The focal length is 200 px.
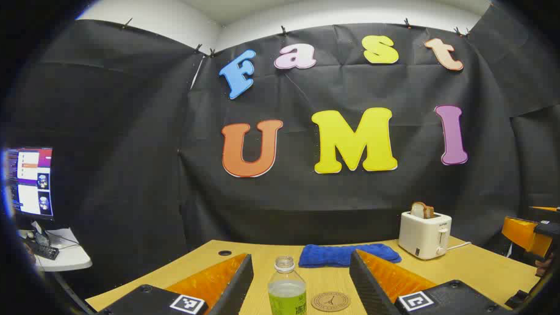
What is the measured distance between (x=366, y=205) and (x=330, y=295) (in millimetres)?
423

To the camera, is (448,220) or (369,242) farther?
(369,242)

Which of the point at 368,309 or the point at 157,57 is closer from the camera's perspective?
the point at 368,309

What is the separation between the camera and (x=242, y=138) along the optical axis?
85.5cm

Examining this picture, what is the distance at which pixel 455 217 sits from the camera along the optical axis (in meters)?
0.516

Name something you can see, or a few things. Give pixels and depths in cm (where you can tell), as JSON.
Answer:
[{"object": "clear water bottle", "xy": [287, 296]}, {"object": "white toaster", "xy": [424, 234], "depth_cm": 41.9}, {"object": "folded blue cloth", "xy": [344, 254], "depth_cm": 52.7}, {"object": "monitor", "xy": [28, 182]}, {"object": "round brown coaster", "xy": [330, 301], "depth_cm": 28.6}, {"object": "wooden table", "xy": [482, 272]}]

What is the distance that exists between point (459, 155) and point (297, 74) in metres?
0.834

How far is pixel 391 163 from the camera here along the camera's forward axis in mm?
649

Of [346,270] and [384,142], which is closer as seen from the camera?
[346,270]

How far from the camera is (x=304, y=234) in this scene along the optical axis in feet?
2.310

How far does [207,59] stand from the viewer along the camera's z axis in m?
1.092

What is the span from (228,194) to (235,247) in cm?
25.6

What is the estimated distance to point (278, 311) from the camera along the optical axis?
19.3cm

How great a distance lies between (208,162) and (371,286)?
87.0cm

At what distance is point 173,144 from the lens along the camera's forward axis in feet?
2.889

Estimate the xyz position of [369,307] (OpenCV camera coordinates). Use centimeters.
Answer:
(5.2, 10.1, 7.4)

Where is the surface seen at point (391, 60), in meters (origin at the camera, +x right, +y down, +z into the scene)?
(0.512, -0.547, 0.718)

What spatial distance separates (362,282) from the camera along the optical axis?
9.7 cm
